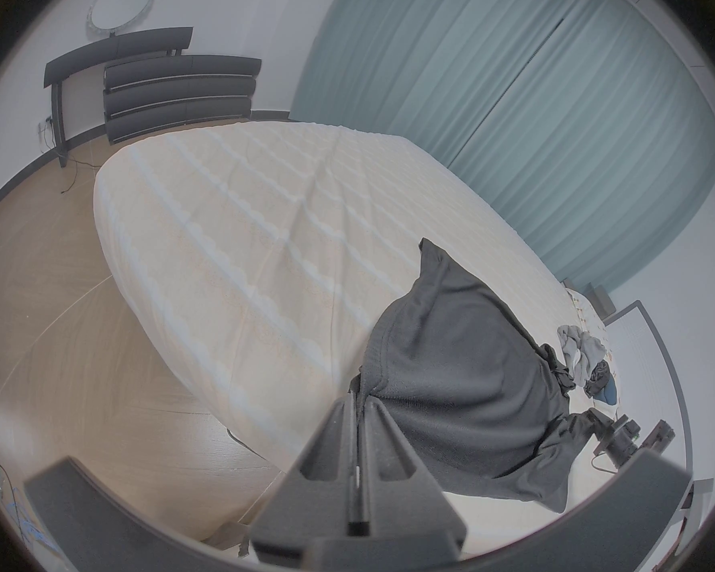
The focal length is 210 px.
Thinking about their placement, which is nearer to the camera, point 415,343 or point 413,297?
point 415,343

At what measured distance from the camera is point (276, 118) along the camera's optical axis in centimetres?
168.0

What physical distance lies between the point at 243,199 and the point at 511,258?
2.691 ft

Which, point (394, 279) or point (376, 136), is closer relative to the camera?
point (394, 279)

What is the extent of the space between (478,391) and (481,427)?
0.152 feet

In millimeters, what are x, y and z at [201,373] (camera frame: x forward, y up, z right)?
(148, -76, -138)

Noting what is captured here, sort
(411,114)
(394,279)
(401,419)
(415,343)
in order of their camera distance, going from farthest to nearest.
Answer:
1. (411,114)
2. (394,279)
3. (415,343)
4. (401,419)

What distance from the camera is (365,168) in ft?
1.627

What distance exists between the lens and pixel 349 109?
56.96 inches

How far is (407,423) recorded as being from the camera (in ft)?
0.535

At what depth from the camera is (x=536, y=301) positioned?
1.839 feet

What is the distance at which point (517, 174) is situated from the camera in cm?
110.7

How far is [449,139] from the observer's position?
1226 millimetres

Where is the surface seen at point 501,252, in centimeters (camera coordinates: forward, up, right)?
(62.4, 11.7, 49.4)

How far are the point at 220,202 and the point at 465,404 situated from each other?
398mm

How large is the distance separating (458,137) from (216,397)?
1754 mm

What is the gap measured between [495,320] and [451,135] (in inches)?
57.90

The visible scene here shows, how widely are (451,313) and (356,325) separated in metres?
0.168

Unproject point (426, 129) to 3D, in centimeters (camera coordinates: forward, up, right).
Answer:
(126.5, 114.3, 49.8)

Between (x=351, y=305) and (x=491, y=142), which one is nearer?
(x=351, y=305)

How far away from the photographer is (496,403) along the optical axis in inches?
9.23

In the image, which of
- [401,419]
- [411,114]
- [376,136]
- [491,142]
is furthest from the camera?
[411,114]

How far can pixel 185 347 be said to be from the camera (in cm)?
14.9
